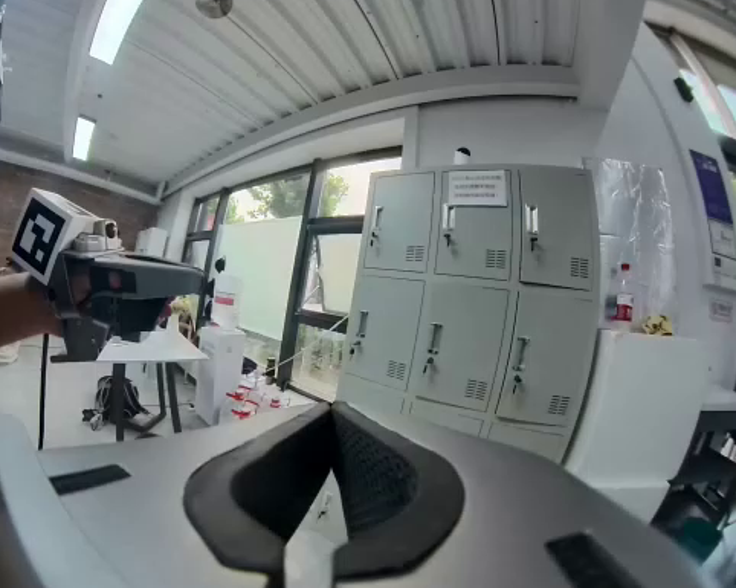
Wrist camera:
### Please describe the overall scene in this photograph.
The photograph shows a bright indoor room with a corrugated white ceiling, strip lights and large dark-framed windows. A bank of grey lockers stands near the centre, with a white table and various items to its left and a bottle on a white surface to its right. The black jaws of a gripper occupy the foreground, and an arm with a second device bearing a black-and-white marker is visible at the left.

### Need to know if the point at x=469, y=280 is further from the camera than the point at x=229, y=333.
no

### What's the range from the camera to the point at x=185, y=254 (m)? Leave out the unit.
3.05

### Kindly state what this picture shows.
This picture shows a wide-angle view from a gripper facing grey metal lockers in a room with large windows, while another handheld device is visible on the left.

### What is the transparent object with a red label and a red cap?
It is a plastic bottle.

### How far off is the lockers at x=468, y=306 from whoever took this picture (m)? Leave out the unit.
0.79

